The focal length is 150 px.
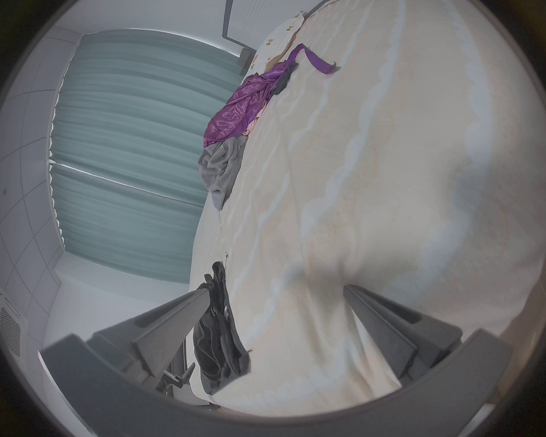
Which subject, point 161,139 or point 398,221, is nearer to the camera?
point 398,221

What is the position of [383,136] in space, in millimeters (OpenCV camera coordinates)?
(73, -54, 75)

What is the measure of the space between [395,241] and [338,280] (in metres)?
0.041

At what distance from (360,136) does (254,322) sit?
20.8cm

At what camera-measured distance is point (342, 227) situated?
3.58 inches

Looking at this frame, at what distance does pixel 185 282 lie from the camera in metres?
2.309

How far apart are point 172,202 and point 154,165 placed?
0.474 m

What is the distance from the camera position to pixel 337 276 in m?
0.084

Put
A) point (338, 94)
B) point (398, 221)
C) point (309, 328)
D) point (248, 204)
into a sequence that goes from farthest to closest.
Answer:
point (248, 204)
point (338, 94)
point (309, 328)
point (398, 221)

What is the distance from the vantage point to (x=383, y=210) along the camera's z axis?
0.230 ft

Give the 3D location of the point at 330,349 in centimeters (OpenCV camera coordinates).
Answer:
(3.6, 8.2, 7.0)

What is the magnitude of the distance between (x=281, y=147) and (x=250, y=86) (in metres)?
0.325

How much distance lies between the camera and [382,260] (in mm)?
65

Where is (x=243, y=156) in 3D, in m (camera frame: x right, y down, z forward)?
(-0.084, -0.177, 0.397)

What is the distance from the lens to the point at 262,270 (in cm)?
16.2

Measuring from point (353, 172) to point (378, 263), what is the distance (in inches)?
2.41

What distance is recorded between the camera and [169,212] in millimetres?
1607

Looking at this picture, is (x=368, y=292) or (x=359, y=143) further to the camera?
(x=359, y=143)

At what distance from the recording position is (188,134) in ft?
4.122

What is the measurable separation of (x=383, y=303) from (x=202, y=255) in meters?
0.713

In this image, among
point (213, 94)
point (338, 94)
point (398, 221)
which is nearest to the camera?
point (398, 221)

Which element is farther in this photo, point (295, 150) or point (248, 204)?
point (248, 204)

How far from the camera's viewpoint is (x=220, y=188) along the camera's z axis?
37.9 cm
